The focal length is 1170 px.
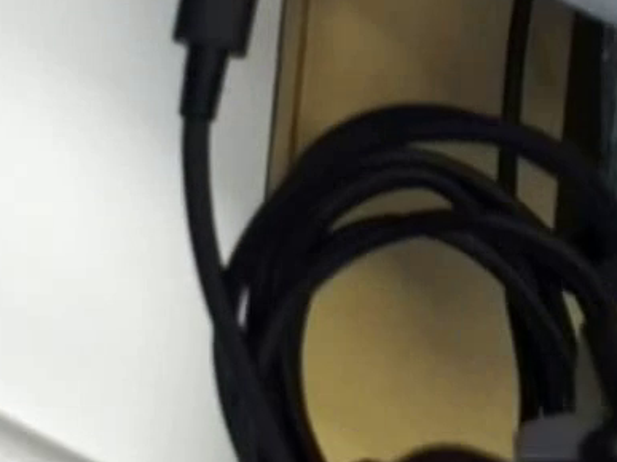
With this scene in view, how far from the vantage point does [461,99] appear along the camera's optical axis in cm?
28.3

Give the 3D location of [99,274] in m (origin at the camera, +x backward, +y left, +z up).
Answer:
(-0.292, 0.050, -0.011)

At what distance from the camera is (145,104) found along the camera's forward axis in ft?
0.932

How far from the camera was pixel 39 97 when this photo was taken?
11.17 inches

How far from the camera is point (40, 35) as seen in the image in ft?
0.922

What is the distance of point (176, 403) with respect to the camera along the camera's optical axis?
29.9 cm

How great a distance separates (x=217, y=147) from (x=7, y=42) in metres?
0.053

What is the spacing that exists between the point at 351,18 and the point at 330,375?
8.9 cm

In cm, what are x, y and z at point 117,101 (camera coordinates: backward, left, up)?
(-28.4, 4.4, 3.0)

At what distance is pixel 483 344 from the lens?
29.5cm

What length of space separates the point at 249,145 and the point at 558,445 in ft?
0.527

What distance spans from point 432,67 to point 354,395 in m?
0.085

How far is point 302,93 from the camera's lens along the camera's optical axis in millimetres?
282

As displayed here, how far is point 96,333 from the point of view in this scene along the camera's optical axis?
0.295m

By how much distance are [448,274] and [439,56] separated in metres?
0.054

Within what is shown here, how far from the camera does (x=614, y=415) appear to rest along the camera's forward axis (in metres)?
0.136

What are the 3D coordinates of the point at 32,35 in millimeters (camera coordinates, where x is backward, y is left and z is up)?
(-281, 63, 45)
